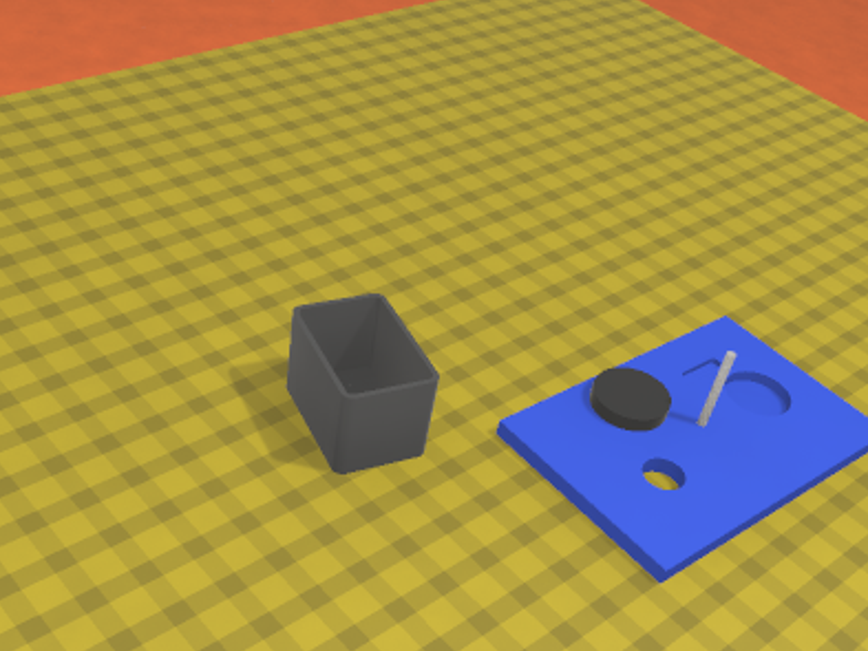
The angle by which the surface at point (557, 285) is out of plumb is 90 deg.
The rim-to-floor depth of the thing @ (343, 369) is 2 in.
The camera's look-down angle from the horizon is 37 deg.
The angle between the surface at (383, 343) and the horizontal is 89 deg.
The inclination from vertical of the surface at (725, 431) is 90 deg.
